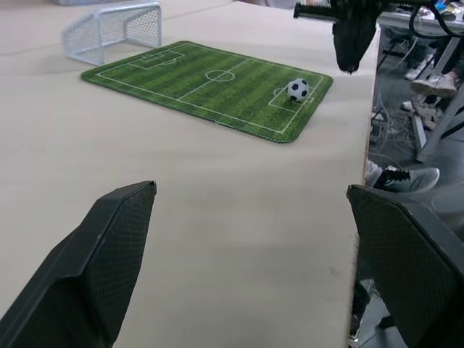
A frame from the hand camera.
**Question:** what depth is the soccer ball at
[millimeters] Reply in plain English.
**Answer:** The depth is 277 mm.

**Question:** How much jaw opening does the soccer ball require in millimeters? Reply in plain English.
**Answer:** I'd put it at 21 mm.

